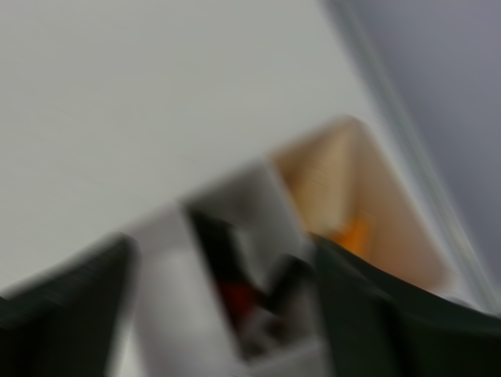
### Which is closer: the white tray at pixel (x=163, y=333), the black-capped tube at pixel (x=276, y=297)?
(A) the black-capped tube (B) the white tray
A

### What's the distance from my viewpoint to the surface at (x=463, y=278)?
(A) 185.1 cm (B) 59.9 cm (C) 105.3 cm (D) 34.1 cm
D

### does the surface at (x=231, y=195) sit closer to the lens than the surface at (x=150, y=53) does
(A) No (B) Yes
B

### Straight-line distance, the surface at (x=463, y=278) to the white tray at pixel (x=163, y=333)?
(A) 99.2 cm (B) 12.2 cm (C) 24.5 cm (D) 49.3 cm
C

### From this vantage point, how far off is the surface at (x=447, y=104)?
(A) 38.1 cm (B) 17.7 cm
A

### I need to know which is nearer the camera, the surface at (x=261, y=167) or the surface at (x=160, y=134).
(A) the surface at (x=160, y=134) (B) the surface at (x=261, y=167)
B

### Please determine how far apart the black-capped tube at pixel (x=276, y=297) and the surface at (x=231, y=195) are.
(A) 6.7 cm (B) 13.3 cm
A

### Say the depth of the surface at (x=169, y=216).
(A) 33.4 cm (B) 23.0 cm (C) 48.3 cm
B

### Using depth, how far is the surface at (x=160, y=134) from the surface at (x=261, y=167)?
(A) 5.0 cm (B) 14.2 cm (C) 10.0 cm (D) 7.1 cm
B

